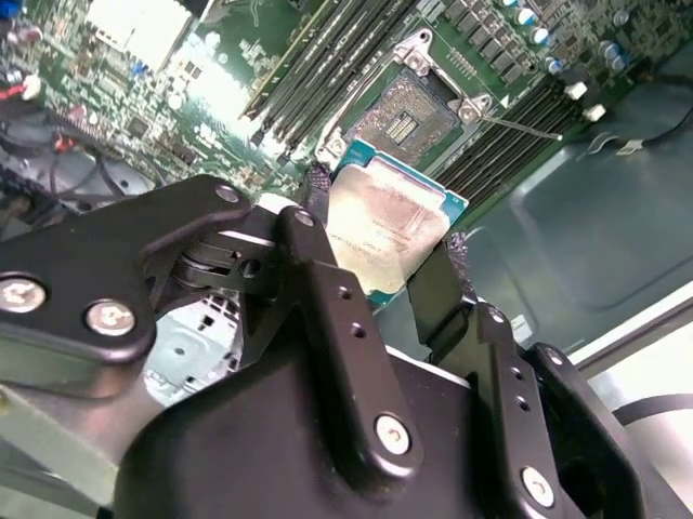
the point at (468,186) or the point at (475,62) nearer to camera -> the point at (475,62)
